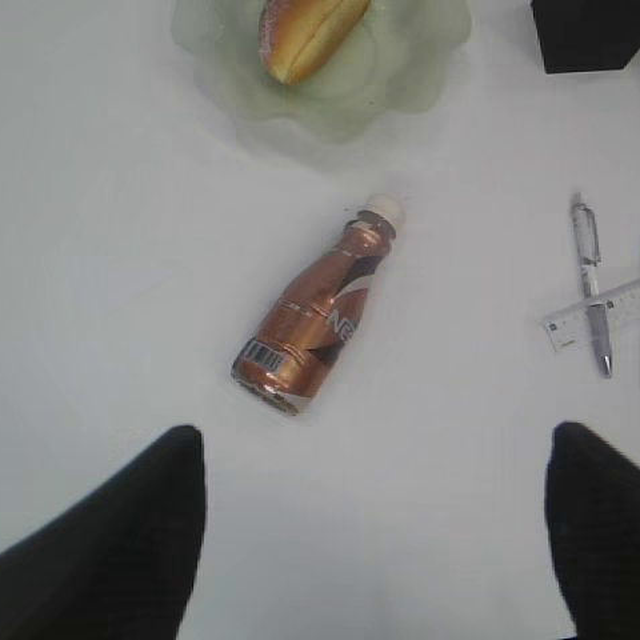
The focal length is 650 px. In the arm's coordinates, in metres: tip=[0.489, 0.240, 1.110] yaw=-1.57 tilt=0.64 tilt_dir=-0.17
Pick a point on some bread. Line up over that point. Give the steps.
Bread: pixel (303, 32)
Spot straight below the gripper: (305, 474)
Error right in the picture ≈ -0.013 m
Error up in the picture ≈ 0.309 m
Picture right, in the arm's axes = (cos(yaw), sin(yaw)) = (cos(-1.57), sin(-1.57)) = (0.001, -1.000)
Picture up, in the arm's axes = (-sin(yaw), cos(yaw)) = (1.000, 0.001)
Move = error right × picture right + error up × picture up = -0.013 × (0.001, -1.000) + 0.309 × (1.000, 0.001) = (0.309, 0.013) m
New position = tip + move = (0.489, 0.240) + (0.309, 0.013) = (0.798, 0.253) m
Distance to move = √(0.309² + 0.013²) = 0.309 m
Lined up before the move (within 0.02 m)? 0.309 ≥ 0.02, so no
